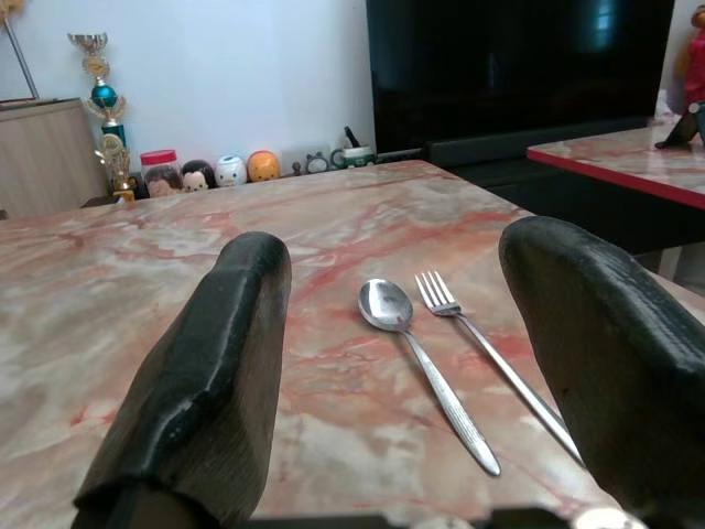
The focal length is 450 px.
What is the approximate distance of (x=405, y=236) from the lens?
516 mm

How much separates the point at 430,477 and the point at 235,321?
0.19 meters

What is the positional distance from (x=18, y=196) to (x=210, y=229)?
56.4 centimetres

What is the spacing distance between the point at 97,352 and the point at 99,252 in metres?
0.26

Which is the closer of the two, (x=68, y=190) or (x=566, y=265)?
(x=566, y=265)

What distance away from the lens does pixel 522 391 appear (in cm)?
26.4

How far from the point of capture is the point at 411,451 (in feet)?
0.77

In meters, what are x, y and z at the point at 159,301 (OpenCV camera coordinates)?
(-0.181, 0.041, 0.425)

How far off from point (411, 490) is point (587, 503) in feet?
0.26

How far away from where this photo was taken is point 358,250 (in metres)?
0.49

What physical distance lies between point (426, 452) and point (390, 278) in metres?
0.20

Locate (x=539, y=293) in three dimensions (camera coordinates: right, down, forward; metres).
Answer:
(0.039, 0.007, 0.088)

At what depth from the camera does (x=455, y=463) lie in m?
0.22

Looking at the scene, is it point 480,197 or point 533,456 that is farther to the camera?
point 480,197

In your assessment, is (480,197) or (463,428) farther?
(480,197)

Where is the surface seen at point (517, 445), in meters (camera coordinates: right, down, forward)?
(0.090, 0.098, 0.230)

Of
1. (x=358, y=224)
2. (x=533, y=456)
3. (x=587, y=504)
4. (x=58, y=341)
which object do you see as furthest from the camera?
(x=358, y=224)

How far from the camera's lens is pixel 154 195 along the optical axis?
1298 mm

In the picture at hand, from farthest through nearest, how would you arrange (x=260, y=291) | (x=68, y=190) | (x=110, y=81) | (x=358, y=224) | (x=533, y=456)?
(x=110, y=81) → (x=68, y=190) → (x=358, y=224) → (x=533, y=456) → (x=260, y=291)

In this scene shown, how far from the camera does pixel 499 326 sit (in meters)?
0.33

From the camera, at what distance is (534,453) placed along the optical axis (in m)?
0.22

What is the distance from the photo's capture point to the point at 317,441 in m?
0.25

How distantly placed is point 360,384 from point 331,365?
0.098 feet
